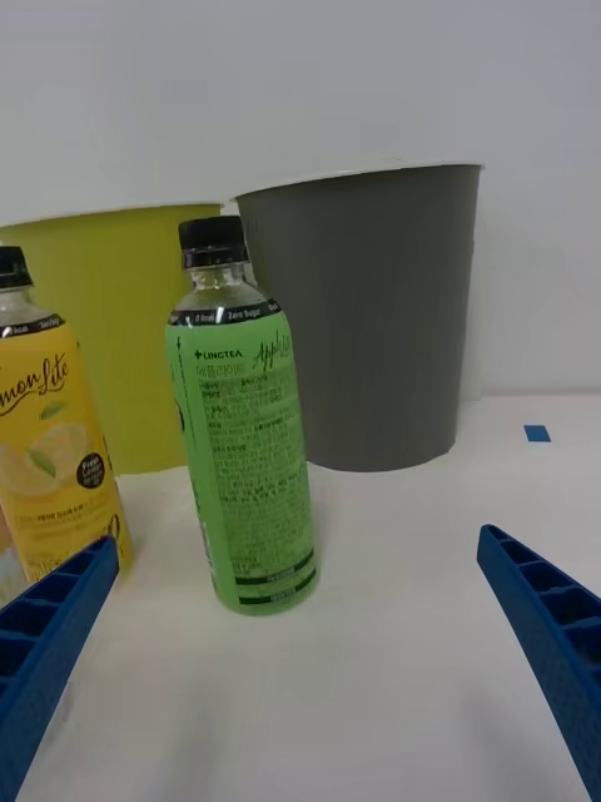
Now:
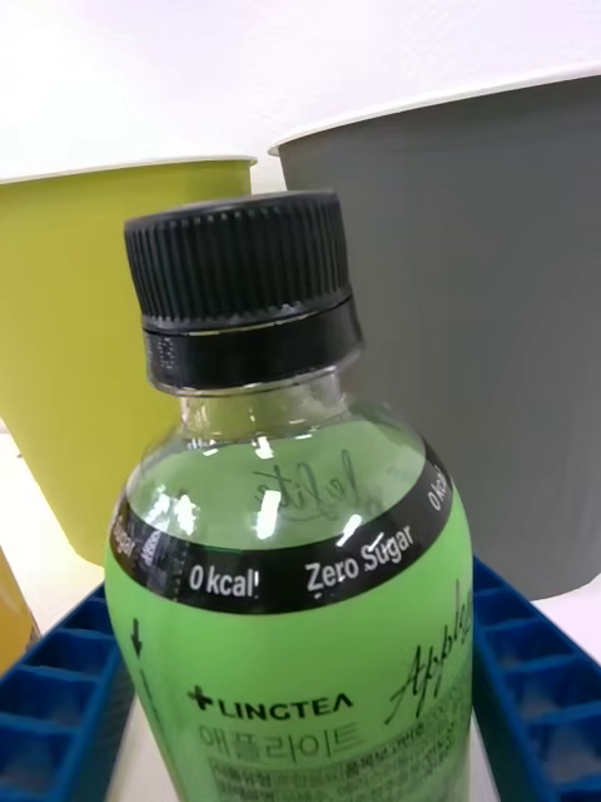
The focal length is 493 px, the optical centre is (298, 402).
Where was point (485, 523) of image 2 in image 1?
[358, 416]
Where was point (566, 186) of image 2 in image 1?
[372, 219]
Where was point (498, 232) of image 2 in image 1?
[343, 242]
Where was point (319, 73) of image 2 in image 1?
[266, 150]
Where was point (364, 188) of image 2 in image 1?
[278, 220]
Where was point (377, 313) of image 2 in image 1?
[288, 288]
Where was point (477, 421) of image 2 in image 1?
[346, 349]
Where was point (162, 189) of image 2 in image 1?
[167, 220]
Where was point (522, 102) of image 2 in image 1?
[345, 181]
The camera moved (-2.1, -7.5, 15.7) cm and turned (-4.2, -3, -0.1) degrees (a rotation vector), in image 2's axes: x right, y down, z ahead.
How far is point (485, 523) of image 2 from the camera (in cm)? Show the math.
Same point in image 1: (358, 416)
Lens distortion: small
Corrected for the turn = (358, 416) rotated by (4.2, 3, 0.1) degrees = (384, 380)
Parallax in y = 380 - 523 = -143 px
Pixels from centre = 380 - 402 = -22 px
Depth = (focal length × move down - pixels from centre × move ahead) / parallax = (493 × (-7.5) - (-22) × 15.7) / (-143) = (-3697.5 - (-345.4)) / (-143) = -3352.1 / (-143) = 23.4 cm
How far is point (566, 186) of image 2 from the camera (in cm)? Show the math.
Same point in image 1: (372, 219)
Lens distortion: small
Corrected for the turn = (372, 219) rotated by (4.2, 3, 0.1) degrees = (402, 175)
Parallax in x = 402 - 566 = -164 px
Pixels from centre = 402 - 298 = 104 px
Depth = (focal length × move right - pixels from centre × move ahead) / parallax = (493 × (-2.1) - 104 × 15.7) / (-164) = (-1035.3 - 1632.8) / (-164) = -2668.1 / (-164) = 16.3 cm
